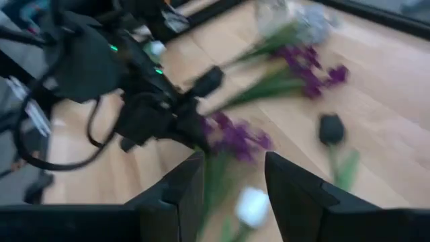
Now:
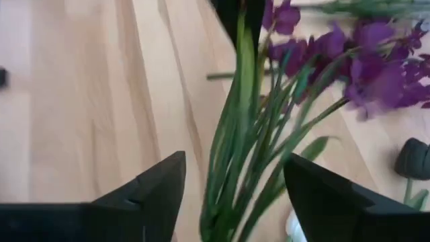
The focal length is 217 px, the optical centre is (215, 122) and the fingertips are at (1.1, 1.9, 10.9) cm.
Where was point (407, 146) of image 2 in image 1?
[319, 121]
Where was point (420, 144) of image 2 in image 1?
[327, 116]
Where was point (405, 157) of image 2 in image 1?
[321, 130]
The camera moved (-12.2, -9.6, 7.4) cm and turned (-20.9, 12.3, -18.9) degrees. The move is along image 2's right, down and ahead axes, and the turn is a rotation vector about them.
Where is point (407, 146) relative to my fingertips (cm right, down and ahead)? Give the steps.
In image 1: (319, 121)
Lens distortion: small
Corrected for the turn = (319, 121) rotated by (20.9, -12.3, 18.9) degrees = (278, 69)
Parallax in x = 278 − 407 = -129 px
Pixels from centre = 278 − 215 = 63 px
Depth = (focal length × move right − pixels from centre × move ahead) ÷ parallax = (217 × (-12.2) − 63 × 7.4) ÷ (-129) = (-2647.4 − 466.2) ÷ (-129) = -3113.6 ÷ (-129) = 24.1 cm
Right of the camera ≈ 21.5 cm
Down from the camera ≈ 2.7 cm
From the fingertips = (right, down, depth) − fingertips = (21.5, 2.7, 24.1) − (1.1, 1.9, 10.9) = (20.4, 0.8, 13.2) cm
Between the fingers? no
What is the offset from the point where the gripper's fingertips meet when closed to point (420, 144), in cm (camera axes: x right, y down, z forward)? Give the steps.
In image 1: (327, 116)
Lens distortion: small
Corrected for the turn = (327, 116) rotated by (20.9, -12.3, 18.9) degrees = (286, 67)
Parallax in x = 286 − 420 = -134 px
Pixels from centre = 286 − 215 = 71 px
Depth = (focal length × move right − pixels from centre × move ahead) ÷ parallax = (217 × (-12.2) − 71 × 7.4) ÷ (-134) = (-2647.4 − 525.4) ÷ (-134) = -3172.8 ÷ (-134) = 23.7 cm
Right of the camera ≈ 22.6 cm
Down from the camera ≈ 2.5 cm
From the fingertips = (right, down, depth) − fingertips = (22.6, 2.5, 23.7) − (1.1, 1.9, 10.9) = (21.5, 0.6, 12.8) cm
Between the fingers? no
